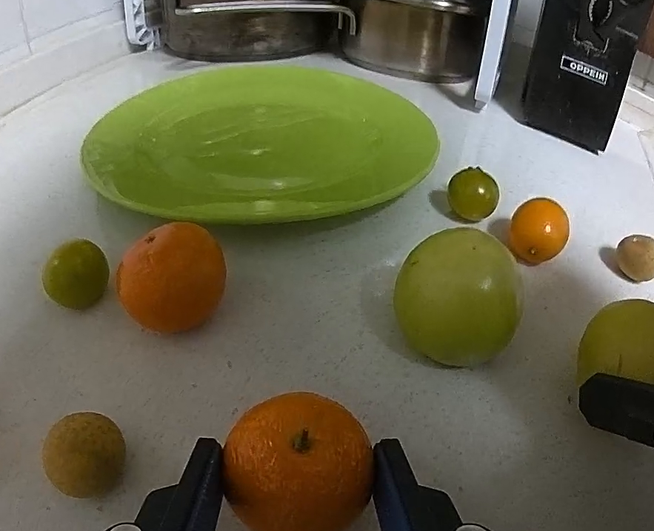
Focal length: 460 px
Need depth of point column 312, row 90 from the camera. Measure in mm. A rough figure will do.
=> Approx. 336 mm
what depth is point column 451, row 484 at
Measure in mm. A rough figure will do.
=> Approx. 130 mm
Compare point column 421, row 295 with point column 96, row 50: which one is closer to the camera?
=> Point column 421, row 295
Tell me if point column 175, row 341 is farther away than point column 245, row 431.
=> Yes
